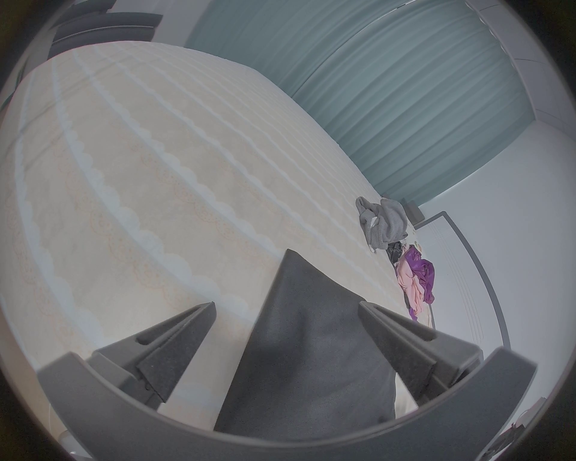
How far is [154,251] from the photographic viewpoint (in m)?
0.097

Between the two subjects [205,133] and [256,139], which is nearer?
[205,133]

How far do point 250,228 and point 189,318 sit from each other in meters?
0.118

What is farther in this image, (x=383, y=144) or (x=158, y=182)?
(x=383, y=144)

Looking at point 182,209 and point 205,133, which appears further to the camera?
point 205,133

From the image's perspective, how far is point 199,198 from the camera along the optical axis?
14.5 cm

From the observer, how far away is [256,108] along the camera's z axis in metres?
0.365

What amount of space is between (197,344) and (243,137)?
294 mm

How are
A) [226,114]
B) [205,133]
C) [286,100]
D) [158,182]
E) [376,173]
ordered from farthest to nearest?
[376,173] → [286,100] → [226,114] → [205,133] → [158,182]

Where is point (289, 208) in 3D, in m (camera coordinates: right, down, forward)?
(0.003, -0.034, 0.236)

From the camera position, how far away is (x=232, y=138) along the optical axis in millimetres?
227

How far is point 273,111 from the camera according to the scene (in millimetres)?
447

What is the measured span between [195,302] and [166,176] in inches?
4.89

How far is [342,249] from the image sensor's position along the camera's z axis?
0.944 ft

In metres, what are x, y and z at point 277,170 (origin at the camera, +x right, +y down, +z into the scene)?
(-0.018, -0.107, 0.267)

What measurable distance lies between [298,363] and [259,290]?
0.256 ft

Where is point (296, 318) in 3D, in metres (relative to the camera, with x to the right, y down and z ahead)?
(0.008, 0.086, 0.140)

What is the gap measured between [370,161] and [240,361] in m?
1.684

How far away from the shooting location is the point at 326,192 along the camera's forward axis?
14.41 inches

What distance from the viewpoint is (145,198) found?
0.349 feet

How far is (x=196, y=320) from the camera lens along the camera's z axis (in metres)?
0.066

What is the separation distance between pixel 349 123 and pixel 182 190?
154.6 centimetres

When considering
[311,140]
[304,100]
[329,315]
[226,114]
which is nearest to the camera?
[329,315]
